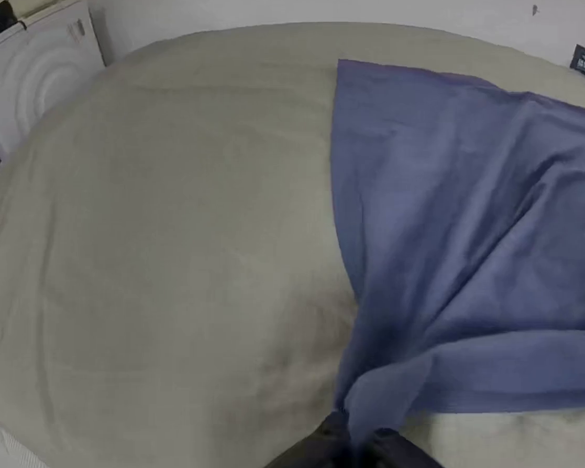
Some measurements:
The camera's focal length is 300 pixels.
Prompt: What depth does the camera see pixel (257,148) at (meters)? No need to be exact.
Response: Approx. 0.26 meters.

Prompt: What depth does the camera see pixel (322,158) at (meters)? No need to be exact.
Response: Approx. 0.24 meters.

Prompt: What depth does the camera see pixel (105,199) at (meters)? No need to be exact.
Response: Approx. 0.26 meters.

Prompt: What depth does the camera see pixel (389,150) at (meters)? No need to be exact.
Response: Approx. 0.24 meters.

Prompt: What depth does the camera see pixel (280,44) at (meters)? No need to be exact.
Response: Approx. 0.56 meters.

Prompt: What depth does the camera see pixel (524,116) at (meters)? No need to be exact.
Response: Approx. 0.27 meters.

